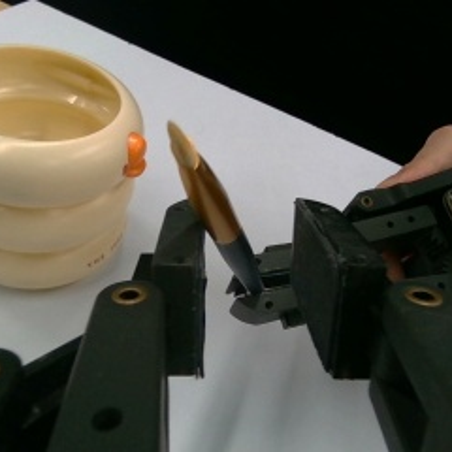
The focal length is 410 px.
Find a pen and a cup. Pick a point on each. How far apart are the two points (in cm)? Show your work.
Pen: pixel (208, 196), depth ≈ 8.8 cm
Cup: pixel (27, 117), depth ≈ 22.3 cm
Offset across the image ≈ 11.2 cm
Depth offset = 22.3 - 8.8 = 13.5 cm
Total distance = sqrt(offset across the image^2 + depth offset^2) = sqrt(11.2^2 + 13.5^2) = 17.5 cm
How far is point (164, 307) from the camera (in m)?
0.071
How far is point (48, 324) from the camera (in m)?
0.216
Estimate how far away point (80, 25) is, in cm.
44.5
